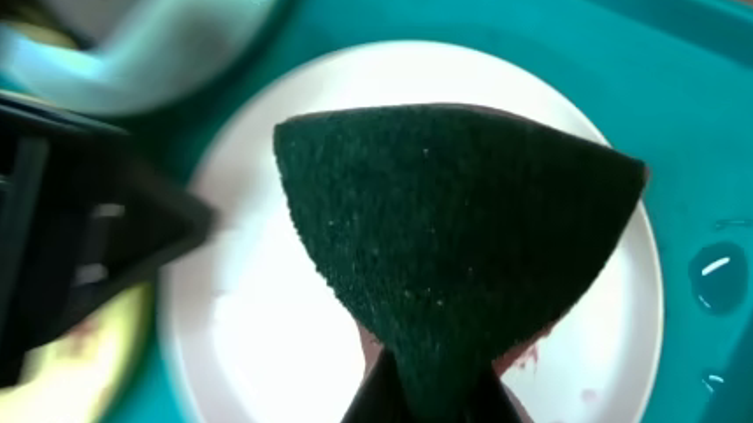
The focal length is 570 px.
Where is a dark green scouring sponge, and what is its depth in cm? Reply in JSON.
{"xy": [460, 206], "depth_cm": 7.8}
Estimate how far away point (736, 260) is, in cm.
19.8
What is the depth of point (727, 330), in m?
0.195
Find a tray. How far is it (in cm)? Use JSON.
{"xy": [718, 92], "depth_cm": 20.6}
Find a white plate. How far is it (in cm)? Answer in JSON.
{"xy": [262, 339], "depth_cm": 22.5}
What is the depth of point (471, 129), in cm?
8.1
